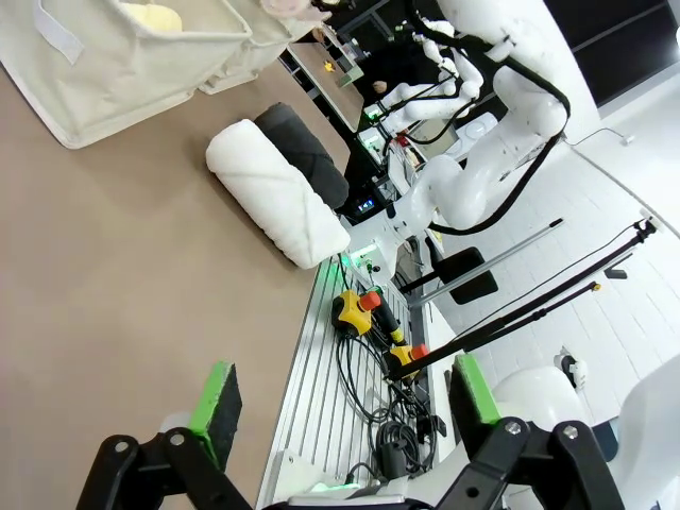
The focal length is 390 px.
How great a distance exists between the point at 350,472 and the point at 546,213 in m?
3.12

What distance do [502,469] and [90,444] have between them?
0.794 ft

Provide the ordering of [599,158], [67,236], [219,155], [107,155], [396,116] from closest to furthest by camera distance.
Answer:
[67,236]
[107,155]
[219,155]
[396,116]
[599,158]

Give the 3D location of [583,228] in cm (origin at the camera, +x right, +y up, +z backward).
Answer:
(186.6, 24.5, -253.2)

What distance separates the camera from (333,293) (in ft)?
2.94

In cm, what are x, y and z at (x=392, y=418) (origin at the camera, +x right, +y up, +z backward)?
(11.9, -35.2, -81.1)

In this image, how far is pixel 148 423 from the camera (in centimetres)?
23.9

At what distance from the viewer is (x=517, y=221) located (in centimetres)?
321.4

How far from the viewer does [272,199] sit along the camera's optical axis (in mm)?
460

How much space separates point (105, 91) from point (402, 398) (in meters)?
0.86

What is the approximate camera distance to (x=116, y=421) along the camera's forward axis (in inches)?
8.58

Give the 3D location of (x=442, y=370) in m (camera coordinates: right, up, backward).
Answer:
(0.320, -0.340, -1.139)

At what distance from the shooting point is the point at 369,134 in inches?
83.32

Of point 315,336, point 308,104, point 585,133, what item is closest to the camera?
point 315,336

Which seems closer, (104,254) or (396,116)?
(104,254)

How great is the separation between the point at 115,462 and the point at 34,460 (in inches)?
6.10

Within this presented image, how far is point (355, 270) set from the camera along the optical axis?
40.81 inches

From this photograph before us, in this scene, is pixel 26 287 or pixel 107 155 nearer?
pixel 26 287

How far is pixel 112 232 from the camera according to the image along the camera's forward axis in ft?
0.96

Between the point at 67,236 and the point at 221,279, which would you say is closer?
the point at 67,236

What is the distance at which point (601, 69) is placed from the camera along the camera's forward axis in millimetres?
3177

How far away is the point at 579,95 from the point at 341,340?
4.08 metres

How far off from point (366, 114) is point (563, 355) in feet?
6.22
